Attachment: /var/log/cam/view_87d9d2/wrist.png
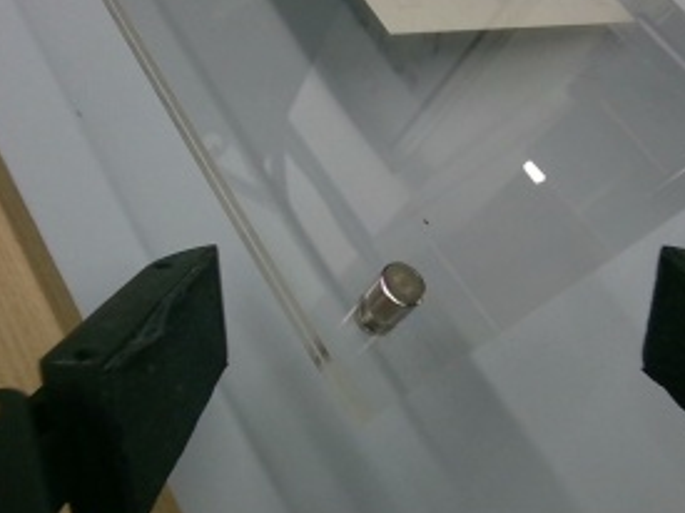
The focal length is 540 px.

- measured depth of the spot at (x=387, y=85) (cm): 16.7
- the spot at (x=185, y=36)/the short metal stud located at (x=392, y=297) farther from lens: spot at (x=185, y=36)
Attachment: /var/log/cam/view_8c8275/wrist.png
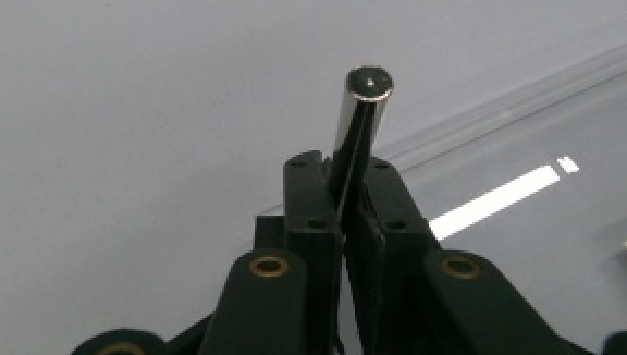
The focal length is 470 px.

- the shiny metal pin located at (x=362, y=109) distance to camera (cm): 7.5
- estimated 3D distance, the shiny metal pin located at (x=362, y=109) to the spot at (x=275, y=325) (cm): 3.5
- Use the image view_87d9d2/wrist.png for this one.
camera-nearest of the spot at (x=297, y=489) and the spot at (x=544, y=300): spot at (x=297, y=489)
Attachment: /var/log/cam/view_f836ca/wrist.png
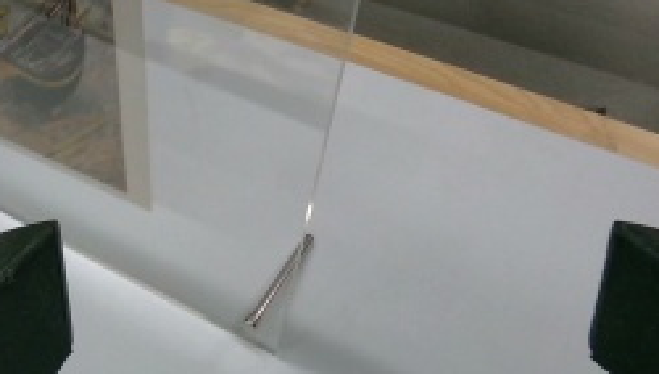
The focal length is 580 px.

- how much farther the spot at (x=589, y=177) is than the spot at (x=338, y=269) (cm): 6.7
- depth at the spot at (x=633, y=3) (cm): 176.1
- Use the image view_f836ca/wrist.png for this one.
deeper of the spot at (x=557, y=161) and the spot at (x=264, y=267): spot at (x=557, y=161)
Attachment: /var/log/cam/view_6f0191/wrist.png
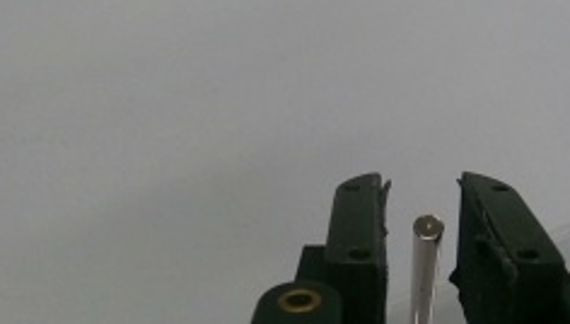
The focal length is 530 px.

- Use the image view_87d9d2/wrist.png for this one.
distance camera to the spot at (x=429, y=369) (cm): 12.7
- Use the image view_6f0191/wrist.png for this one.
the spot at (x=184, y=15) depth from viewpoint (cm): 21.9
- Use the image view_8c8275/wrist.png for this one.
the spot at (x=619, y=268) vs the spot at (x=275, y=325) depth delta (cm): 6.8
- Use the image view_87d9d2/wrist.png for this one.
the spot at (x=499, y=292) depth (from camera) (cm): 14.2
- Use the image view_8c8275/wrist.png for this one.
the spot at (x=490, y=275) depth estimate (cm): 7.3
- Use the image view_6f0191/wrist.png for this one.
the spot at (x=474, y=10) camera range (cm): 21.0
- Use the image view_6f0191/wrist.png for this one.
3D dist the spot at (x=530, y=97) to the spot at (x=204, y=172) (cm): 12.3
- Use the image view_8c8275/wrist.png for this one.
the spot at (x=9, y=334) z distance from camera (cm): 11.4
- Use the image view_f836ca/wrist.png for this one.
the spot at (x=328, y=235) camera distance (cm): 31.4
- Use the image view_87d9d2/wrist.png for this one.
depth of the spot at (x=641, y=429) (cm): 13.2
